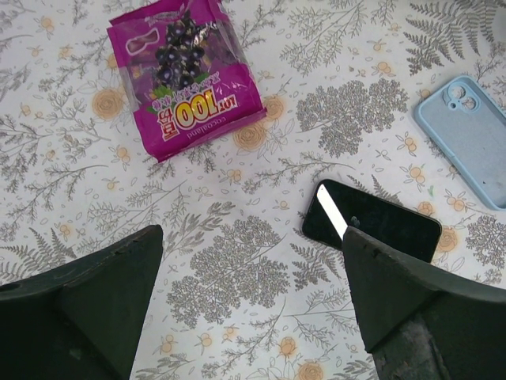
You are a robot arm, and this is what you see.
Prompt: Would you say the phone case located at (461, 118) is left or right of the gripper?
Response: Hmm, right.

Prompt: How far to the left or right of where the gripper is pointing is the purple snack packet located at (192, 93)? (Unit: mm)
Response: 59mm left, approximately.

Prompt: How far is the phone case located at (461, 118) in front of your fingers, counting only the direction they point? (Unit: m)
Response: 0.213m forward.

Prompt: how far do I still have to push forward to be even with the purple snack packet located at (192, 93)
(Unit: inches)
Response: Approximately 7.3in.

